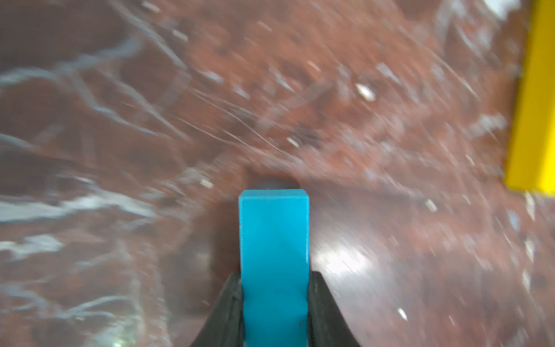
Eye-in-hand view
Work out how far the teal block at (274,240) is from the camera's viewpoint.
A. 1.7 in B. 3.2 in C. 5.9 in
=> B. 3.2 in
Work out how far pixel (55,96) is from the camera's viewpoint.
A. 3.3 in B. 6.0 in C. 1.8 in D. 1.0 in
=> A. 3.3 in
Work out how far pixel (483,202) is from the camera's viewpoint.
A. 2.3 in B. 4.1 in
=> B. 4.1 in
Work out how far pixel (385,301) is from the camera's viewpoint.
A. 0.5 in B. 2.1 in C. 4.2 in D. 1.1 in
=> C. 4.2 in
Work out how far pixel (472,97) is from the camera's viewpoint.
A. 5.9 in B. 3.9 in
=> B. 3.9 in
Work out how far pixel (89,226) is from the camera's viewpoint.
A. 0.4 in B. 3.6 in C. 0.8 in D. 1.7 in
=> B. 3.6 in
